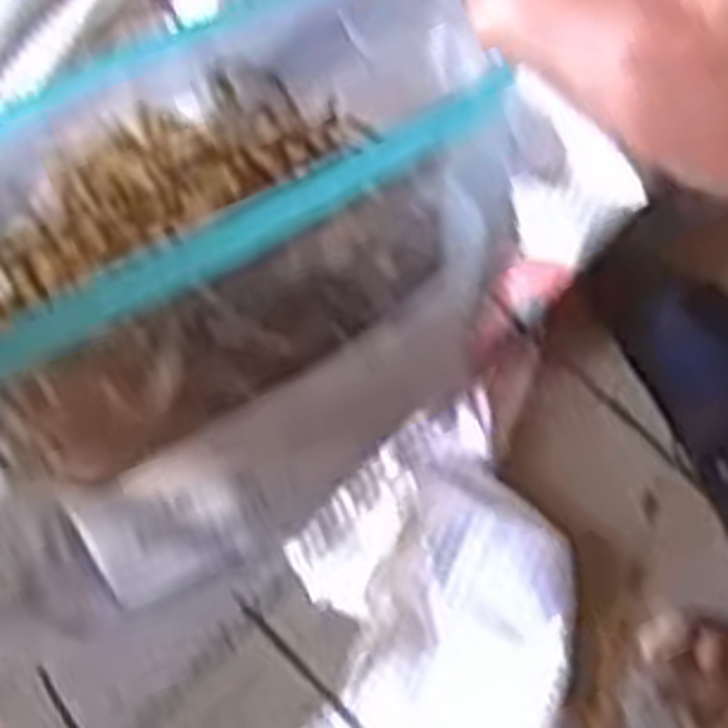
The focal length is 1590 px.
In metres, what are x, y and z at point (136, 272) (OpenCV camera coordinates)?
(-0.049, -0.020, 0.347)

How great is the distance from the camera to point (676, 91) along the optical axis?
280 mm

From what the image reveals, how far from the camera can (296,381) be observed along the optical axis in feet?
1.176

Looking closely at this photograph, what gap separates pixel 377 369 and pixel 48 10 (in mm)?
751

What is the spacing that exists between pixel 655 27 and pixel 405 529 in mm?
640

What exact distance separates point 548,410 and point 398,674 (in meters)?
0.191

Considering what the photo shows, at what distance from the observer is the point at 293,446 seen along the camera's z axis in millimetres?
364

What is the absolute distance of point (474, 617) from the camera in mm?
886

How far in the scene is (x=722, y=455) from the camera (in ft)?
3.053

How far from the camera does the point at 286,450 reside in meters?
0.364

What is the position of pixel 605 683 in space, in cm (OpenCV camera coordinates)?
(13.1, 17.3, 86.4)

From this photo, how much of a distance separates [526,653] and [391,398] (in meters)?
0.530

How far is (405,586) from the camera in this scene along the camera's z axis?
0.896 meters

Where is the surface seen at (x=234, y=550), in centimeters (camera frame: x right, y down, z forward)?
(-3.1, 4.4, 38.6)

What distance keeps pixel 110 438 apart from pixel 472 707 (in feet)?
1.797

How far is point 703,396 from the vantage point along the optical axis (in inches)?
37.09

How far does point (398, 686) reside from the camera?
88.2cm
